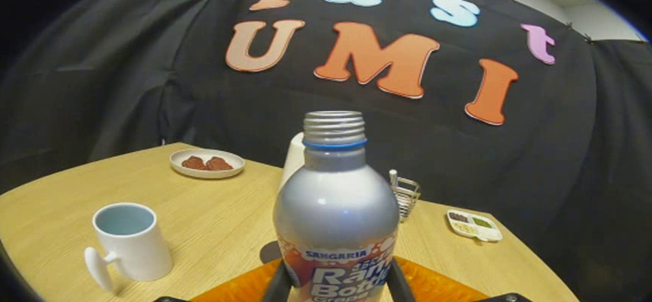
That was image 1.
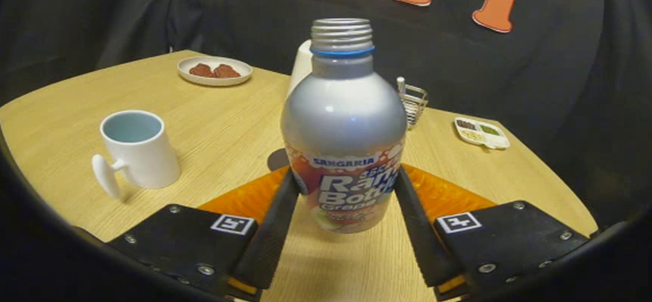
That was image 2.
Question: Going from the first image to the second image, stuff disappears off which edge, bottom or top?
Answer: top

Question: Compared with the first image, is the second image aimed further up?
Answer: no

